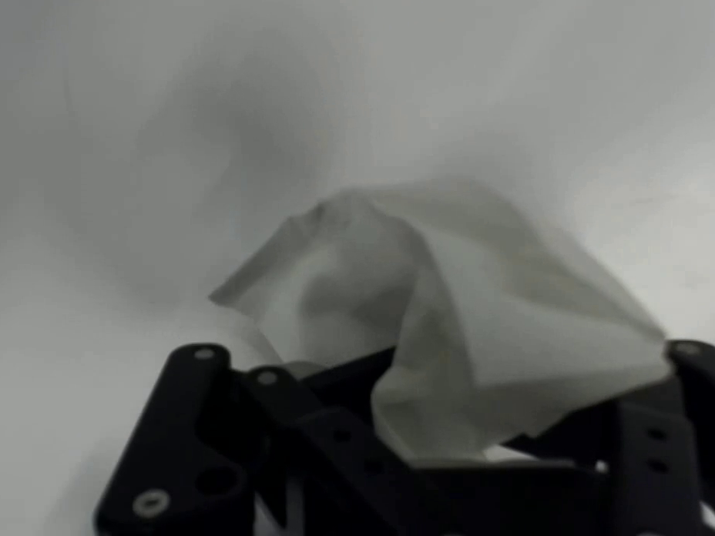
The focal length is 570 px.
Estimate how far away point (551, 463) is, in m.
0.093
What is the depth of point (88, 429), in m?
0.187
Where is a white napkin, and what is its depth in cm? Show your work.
Location: (416, 267)
Edges: (317, 206), (564, 414)
Size in the image = sqrt((564 - 317)^2 + (414 - 206)^2) = 323 px
Actual size ≈ 8.2 cm
Depth = focal length * actual size / size in the image = 570 * 8.2 / 323 = 14.5 cm
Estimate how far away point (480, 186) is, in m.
0.158
